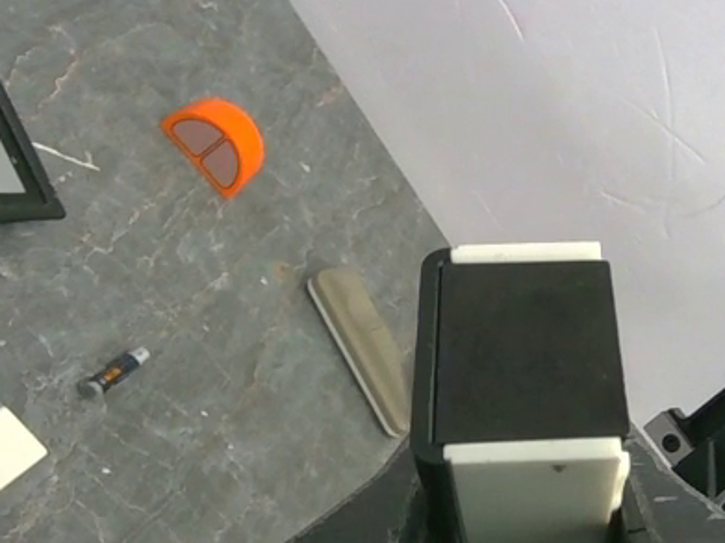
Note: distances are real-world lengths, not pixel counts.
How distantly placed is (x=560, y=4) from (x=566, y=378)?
71.9cm

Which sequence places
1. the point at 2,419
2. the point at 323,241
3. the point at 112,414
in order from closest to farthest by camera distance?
1. the point at 2,419
2. the point at 112,414
3. the point at 323,241

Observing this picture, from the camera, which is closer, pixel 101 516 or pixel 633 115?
pixel 101 516

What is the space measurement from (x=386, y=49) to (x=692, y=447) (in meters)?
0.650

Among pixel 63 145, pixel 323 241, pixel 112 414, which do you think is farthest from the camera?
pixel 323 241

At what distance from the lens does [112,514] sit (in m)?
0.406

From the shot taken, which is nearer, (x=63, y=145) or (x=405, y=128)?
(x=63, y=145)

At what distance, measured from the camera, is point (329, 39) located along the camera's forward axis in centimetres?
82.9

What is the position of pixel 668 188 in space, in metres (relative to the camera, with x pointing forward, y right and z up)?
(0.739, 0.293, 0.082)

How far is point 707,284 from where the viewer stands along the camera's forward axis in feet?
2.454

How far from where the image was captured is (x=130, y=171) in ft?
1.755

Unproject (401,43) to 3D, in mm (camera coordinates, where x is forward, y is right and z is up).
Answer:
(811, 42, 223)

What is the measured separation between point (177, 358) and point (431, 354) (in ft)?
1.349

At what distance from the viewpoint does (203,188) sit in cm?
57.6

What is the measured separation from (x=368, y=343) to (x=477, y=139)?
30.3 centimetres

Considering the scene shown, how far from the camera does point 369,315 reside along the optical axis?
60.9 cm

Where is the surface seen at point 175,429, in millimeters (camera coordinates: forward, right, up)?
(457, -97, -85)

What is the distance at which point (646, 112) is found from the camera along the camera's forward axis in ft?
2.388

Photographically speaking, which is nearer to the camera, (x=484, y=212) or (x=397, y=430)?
(x=397, y=430)

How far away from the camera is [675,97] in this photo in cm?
71.3

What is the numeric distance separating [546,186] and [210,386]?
430mm

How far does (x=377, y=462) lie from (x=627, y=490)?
47.9 cm

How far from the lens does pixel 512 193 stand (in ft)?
2.645
